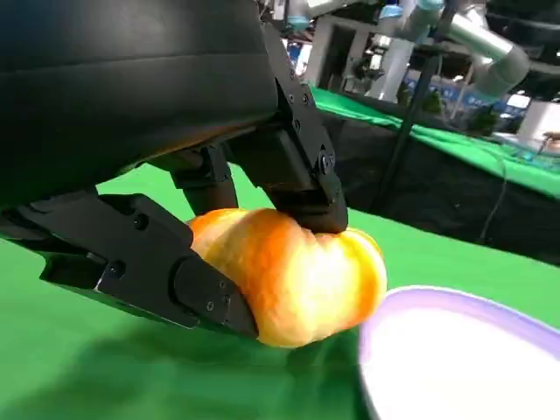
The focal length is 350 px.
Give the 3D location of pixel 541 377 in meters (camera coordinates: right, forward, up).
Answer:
(0.160, 0.212, -0.104)

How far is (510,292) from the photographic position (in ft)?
1.09

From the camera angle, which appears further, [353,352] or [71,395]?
[353,352]

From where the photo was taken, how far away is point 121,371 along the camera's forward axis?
0.15 m

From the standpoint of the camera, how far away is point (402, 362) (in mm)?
198

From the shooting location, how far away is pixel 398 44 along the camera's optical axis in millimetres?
1396

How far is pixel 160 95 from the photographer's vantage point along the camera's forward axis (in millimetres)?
62

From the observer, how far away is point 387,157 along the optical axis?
2.518 feet

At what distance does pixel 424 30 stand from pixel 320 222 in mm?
1415

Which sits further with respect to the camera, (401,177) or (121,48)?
(401,177)

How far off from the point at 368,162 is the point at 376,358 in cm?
63.7

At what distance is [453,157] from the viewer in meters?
0.72

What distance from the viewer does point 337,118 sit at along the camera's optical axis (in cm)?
77.8

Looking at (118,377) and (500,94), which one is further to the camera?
(500,94)

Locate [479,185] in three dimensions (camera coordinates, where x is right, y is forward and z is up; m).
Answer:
(0.413, 0.725, 0.056)

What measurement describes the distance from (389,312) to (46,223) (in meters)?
0.21

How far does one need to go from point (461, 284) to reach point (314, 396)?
0.22 meters

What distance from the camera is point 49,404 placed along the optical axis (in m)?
0.13

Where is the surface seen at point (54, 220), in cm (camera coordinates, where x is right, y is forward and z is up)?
(-4.7, 7.0, -0.2)

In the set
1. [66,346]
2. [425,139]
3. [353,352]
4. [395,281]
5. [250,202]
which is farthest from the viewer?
[425,139]

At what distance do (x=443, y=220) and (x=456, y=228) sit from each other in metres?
0.03

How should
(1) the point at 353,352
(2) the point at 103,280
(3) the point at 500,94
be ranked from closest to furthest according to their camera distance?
(2) the point at 103,280
(1) the point at 353,352
(3) the point at 500,94

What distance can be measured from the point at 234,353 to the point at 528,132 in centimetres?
218.3
